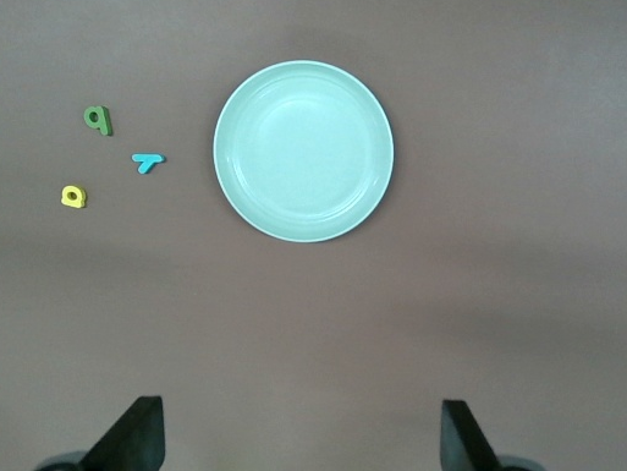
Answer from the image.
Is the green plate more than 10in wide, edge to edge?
No.
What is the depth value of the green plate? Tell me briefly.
I'd say 21in.
